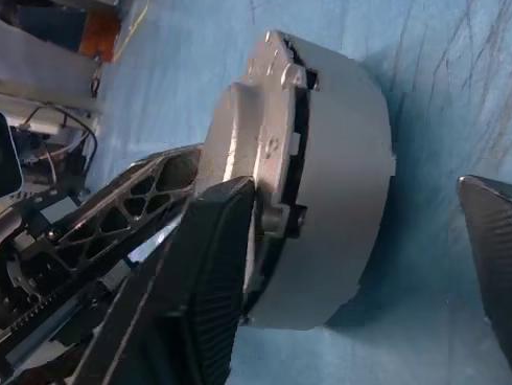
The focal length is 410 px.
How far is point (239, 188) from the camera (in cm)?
8.9
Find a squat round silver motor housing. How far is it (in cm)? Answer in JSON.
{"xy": [301, 126], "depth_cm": 9.9}
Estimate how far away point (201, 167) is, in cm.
14.6
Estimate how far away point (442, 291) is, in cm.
10.4
